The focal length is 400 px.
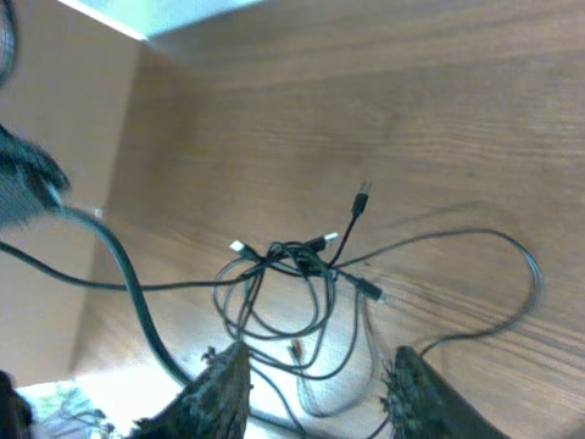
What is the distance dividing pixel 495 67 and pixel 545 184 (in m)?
0.13

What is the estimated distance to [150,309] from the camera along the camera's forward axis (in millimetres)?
752

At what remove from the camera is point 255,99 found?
632 mm

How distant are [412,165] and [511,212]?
11.6 cm

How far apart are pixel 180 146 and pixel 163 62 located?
0.24 metres

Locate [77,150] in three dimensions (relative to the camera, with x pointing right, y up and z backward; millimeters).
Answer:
(-478, 154, -919)

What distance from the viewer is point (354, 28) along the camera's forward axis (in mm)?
511

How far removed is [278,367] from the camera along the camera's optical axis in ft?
1.68

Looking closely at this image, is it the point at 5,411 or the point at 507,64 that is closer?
the point at 5,411

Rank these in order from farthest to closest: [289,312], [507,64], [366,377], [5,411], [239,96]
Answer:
[239,96]
[289,312]
[366,377]
[507,64]
[5,411]

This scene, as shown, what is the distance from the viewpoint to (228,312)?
597 millimetres

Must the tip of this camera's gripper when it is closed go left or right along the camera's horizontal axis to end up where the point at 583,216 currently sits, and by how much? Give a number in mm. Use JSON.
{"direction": "right", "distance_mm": 232}

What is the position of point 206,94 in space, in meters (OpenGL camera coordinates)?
(-0.155, 0.228, -0.736)

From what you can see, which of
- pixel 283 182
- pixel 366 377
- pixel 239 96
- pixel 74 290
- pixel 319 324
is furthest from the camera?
pixel 74 290

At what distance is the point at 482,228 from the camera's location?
14.20 inches

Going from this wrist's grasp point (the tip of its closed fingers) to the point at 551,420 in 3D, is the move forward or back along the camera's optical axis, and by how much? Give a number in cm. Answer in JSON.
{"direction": "forward", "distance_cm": 20.5}

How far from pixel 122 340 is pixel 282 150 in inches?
20.59

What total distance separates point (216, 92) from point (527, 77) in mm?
515

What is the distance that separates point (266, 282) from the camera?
21.68 inches

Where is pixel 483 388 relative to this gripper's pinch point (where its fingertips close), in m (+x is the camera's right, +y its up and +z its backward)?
(0.163, -0.116, -0.245)

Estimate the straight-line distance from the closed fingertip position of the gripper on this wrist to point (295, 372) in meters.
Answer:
0.43

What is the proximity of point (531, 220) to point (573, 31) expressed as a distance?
0.569ft

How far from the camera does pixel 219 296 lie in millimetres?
616

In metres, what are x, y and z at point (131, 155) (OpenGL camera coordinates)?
(-0.360, 0.143, -0.916)

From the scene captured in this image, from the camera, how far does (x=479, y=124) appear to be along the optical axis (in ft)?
1.24

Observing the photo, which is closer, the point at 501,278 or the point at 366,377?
the point at 501,278

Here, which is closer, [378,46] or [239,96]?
[378,46]
